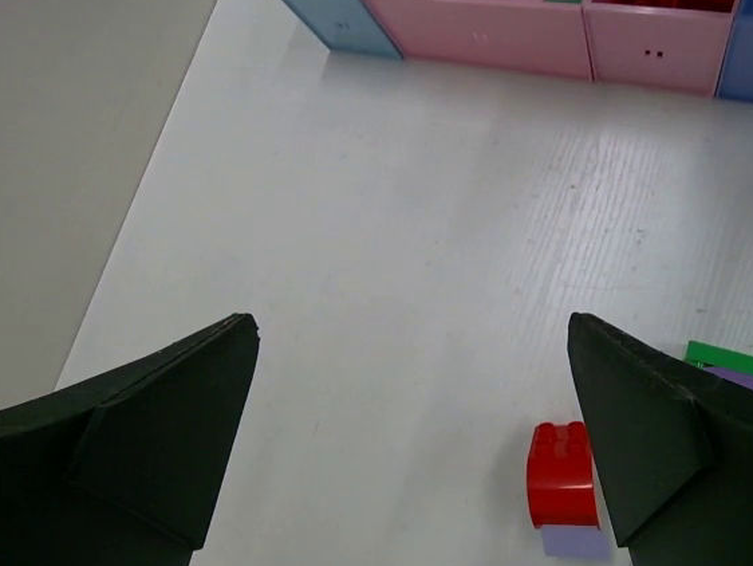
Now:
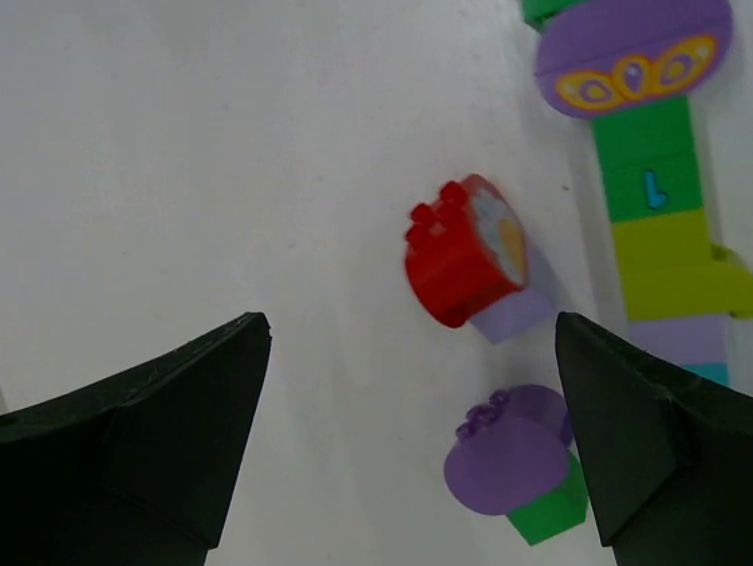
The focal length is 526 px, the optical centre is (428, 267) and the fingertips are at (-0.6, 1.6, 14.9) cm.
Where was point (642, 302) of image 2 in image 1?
out of view
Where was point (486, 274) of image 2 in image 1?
[586, 505]
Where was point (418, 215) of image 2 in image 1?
[546, 431]
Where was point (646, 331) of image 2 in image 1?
out of view
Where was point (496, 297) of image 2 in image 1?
[581, 522]
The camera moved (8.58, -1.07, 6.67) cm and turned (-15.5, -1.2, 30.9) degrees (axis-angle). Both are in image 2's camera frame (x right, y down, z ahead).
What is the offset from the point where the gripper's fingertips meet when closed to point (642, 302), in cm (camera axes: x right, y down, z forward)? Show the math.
In image 1: out of view, so can't triangulate
Depth ≈ 19.3 cm
Right of the camera = (x − centre x) × depth / focal length = (642 − 428) × 19.3 / 526 = 7.9 cm
Down from the camera = (y − centre y) × depth / focal length = (302 − 267) × 19.3 / 526 = 1.3 cm
From the fingertips = (right, down, depth) − fingertips = (7.9, 1.3, 19.3) − (-0.6, 1.6, 14.9) = (8.5, -0.3, 4.4) cm
Would the fingertips close on that exact spot? no
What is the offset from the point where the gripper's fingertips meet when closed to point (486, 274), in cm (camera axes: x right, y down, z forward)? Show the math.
In image 1: (586, 505)
Lens distortion: small
Without the rotation = (586, 505) rotated by (15.5, 1.2, -30.9) degrees = (647, 248)
Shift in x = 647 − 486 = 161 px
Pixels from centre = 647 − 428 = 219 px
Depth = (focal length × move right − pixels from centre × move ahead) / shift = (526 × 8.58 − 219 × 6.67) / 161 = (4513.08 − 1460.73) / 161 = 3052.35 / 161 = 19.0 cm
Right of the camera = (x − centre x) × depth / focal length = (486 − 428) × 19.0 / 526 = 2.1 cm
Down from the camera = (y − centre y) × depth / focal length = (274 − 267) × 19.0 / 526 = 0.3 cm
From the fingertips = (right, down, depth) − fingertips = (2.1, 0.3, 19.0) − (-0.6, 1.6, 14.9) = (2.7, -1.3, 4.1) cm
Would the fingertips close on that exact spot? no
